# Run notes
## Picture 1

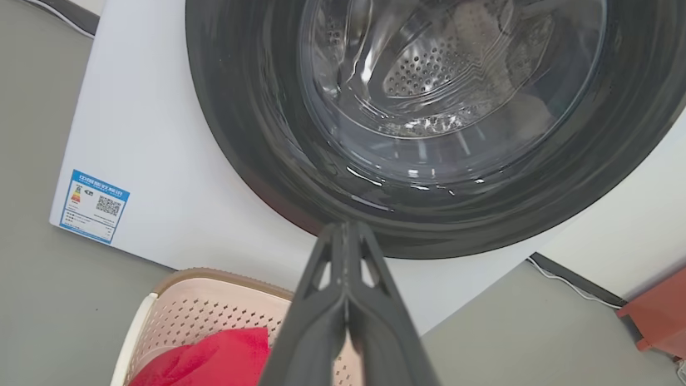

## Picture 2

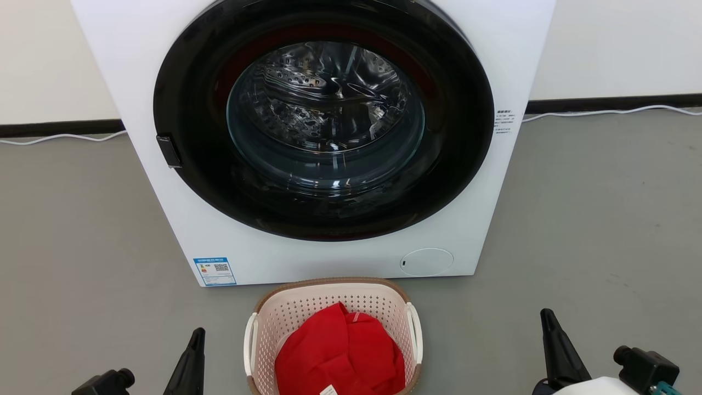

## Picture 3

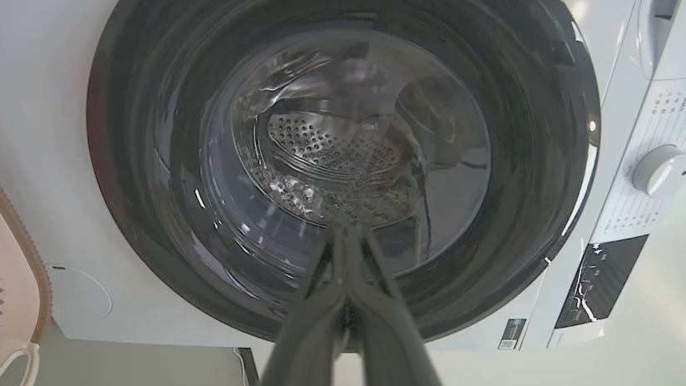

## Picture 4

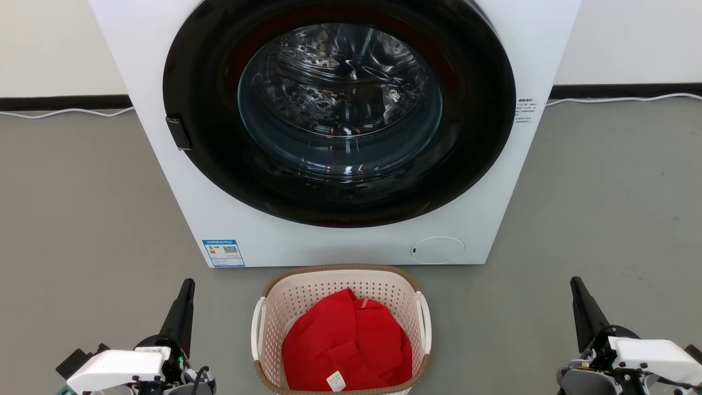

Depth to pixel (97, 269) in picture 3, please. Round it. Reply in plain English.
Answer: 48 cm.
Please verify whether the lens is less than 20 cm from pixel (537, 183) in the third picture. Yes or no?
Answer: no
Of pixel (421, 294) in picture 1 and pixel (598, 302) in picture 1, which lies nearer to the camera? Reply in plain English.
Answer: It's pixel (421, 294) in picture 1.
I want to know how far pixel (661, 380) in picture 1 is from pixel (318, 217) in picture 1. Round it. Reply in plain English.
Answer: They're about 125 cm apart.
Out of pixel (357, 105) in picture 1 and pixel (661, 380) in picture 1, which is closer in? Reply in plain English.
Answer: Pretty sure it's pixel (357, 105) in picture 1.
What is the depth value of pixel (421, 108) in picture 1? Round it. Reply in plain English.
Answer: 43 cm, roughly.
